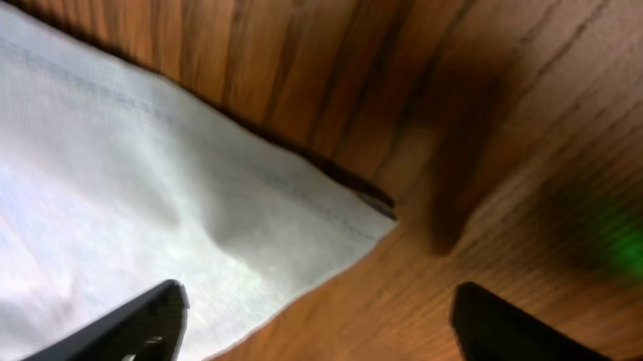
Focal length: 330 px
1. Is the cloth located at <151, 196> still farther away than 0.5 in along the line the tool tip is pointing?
yes
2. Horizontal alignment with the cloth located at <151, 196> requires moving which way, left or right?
left
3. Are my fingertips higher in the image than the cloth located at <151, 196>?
no
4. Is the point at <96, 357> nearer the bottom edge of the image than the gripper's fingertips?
yes
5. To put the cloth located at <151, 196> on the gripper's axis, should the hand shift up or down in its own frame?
up
